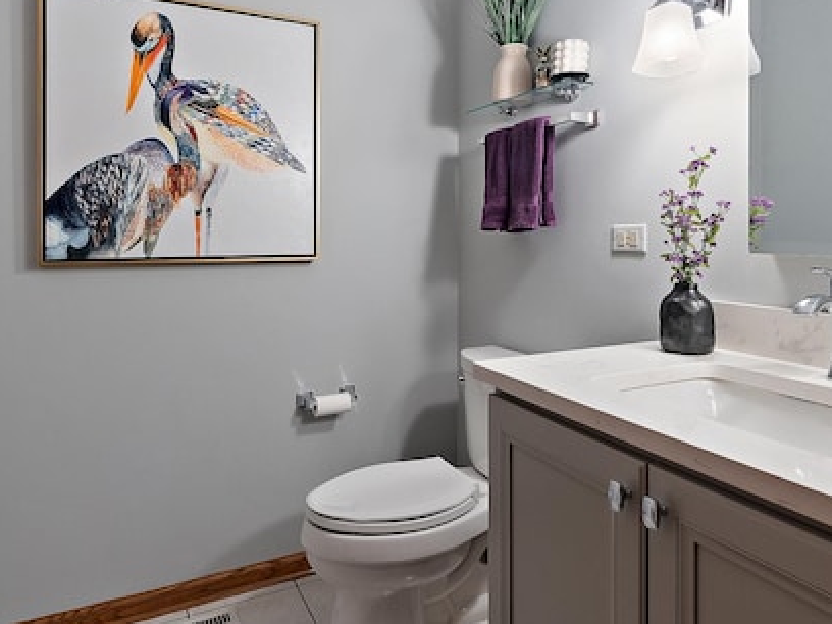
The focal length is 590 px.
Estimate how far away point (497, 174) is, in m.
1.915
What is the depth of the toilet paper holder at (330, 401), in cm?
204.1
